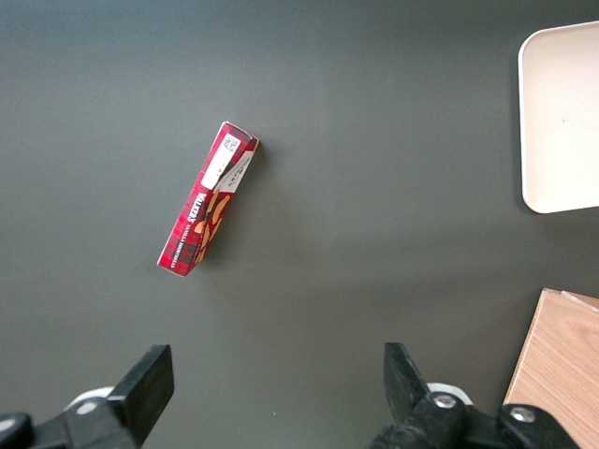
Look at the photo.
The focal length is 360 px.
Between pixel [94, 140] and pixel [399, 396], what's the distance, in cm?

I'd say 58.9 cm.

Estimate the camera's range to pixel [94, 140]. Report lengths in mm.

The depth is 552 mm.

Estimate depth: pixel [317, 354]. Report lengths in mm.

It's roughly 613 mm from the lens.

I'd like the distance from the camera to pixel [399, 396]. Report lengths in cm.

Close to 11.7 cm.

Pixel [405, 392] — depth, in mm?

Depth: 109 mm.

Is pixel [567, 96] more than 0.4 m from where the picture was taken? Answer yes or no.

Yes

